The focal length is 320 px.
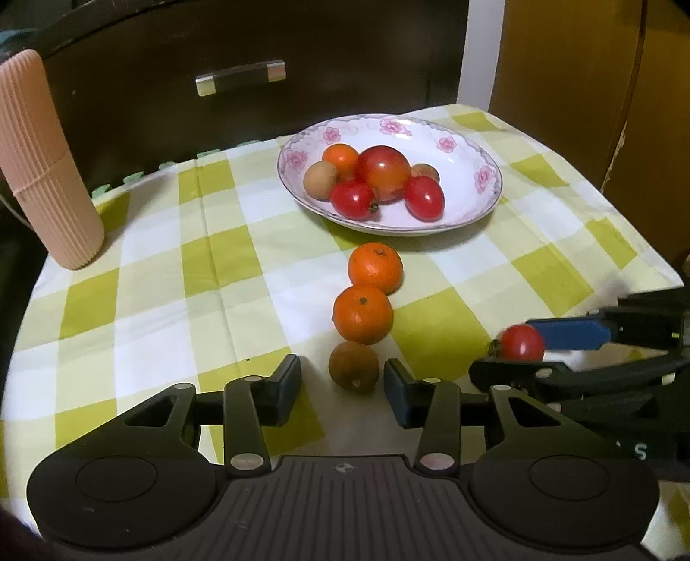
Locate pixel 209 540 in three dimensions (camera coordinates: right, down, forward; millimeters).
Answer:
(-22, 40, 38)

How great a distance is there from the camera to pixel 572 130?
0.572 metres

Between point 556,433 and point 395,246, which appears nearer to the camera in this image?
point 556,433

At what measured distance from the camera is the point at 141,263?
21.5 centimetres

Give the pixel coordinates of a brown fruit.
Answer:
(355, 366)

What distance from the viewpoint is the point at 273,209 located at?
9.97 inches

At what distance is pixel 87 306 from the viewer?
0.187 meters

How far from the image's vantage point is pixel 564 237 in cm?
23.8

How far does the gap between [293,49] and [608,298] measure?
37.4 cm

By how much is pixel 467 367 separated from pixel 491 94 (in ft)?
3.174

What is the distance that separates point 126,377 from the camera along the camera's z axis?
0.518 feet

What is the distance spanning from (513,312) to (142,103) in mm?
384

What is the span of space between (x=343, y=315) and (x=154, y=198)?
0.760 feet

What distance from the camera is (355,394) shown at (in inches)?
6.38

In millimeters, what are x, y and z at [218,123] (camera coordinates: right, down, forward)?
(-136, -183, 297)

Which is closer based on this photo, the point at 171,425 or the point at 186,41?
the point at 171,425

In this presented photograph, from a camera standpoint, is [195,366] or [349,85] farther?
[349,85]

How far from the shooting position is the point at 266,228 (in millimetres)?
239
